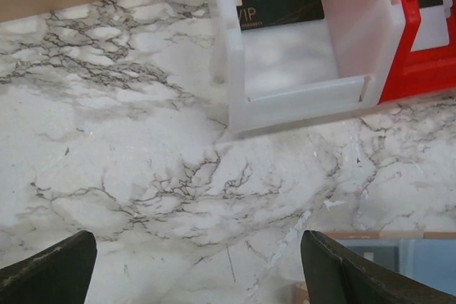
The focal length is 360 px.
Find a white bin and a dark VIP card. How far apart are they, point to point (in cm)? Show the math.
White bin: at (304, 70), depth: about 30.0 cm
Dark VIP card: at (268, 10), depth: about 29.7 cm
Difference in the image plane: about 5.9 cm
Depth difference = 30.0 - 29.7 = 0.3 cm
Straight-line distance = sqrt(difference in the image plane^2 + depth difference^2) = sqrt(5.9^2 + 0.3^2) = 5.9 cm
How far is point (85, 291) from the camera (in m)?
0.137
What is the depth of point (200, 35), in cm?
29.3
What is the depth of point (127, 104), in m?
0.283
